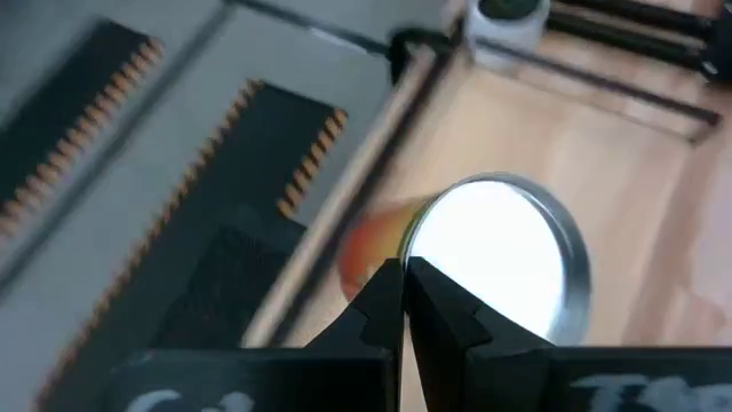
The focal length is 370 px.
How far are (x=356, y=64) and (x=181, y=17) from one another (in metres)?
0.96

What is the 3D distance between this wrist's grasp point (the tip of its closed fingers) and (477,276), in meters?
0.03

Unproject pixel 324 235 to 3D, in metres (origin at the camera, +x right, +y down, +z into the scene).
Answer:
(-0.057, 0.032, 0.470)

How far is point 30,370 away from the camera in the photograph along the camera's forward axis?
1.28 m

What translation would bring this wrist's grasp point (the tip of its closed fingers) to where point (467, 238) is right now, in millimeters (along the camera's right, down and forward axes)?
(23, -9, 18)

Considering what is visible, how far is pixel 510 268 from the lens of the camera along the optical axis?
131 millimetres

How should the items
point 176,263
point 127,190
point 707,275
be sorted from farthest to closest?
point 127,190 > point 176,263 > point 707,275

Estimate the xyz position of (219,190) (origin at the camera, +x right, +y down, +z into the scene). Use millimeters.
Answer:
(-575, -75, 1413)

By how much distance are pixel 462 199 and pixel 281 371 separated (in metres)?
0.10

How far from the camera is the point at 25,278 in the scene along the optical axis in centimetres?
141.2

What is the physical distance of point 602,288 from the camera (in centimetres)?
27.7

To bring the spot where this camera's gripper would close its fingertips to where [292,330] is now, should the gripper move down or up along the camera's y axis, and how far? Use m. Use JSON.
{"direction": "down", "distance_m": 0.123}

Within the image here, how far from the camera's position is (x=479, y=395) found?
0.05 metres

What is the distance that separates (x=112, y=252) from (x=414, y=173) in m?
1.51

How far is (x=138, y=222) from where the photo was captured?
4.736 ft

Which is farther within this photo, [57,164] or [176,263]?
[57,164]

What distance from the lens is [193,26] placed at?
70.38 inches

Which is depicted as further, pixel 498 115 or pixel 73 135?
pixel 73 135

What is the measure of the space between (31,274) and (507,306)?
6.176 feet

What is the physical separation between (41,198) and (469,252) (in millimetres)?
1990

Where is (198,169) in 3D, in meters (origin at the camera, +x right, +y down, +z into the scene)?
(-0.685, -0.161, 1.478)

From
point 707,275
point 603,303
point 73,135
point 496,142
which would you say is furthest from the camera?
point 73,135

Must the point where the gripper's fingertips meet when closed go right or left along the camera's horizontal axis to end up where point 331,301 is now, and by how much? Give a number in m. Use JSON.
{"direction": "left", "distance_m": 0.056}

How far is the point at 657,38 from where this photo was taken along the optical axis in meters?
0.50

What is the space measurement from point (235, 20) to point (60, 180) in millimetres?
1055

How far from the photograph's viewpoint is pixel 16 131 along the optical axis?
1676 millimetres
